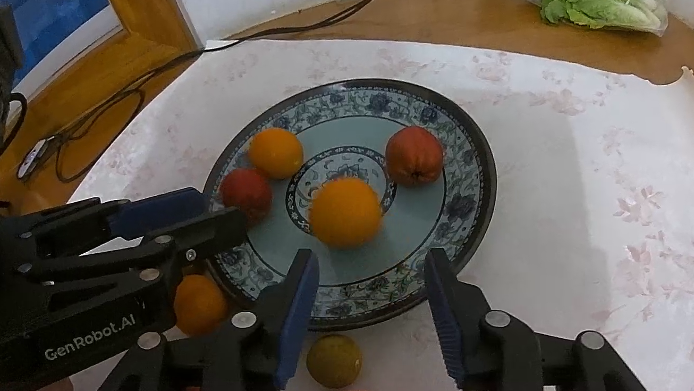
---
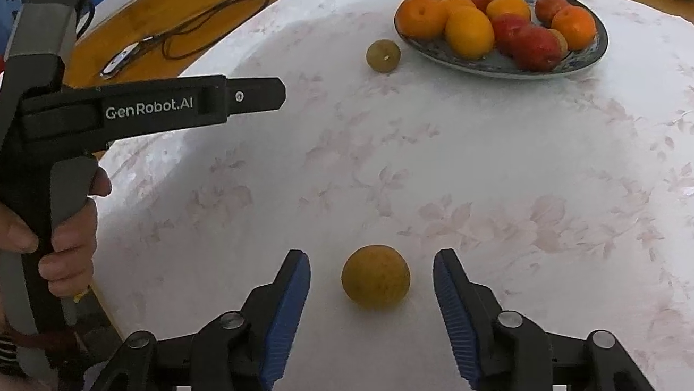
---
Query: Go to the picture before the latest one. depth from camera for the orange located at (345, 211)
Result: about 5.8 inches
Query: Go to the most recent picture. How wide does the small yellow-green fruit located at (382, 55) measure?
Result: about 1.0 inches
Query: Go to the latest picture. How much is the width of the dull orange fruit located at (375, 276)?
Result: about 1.1 inches
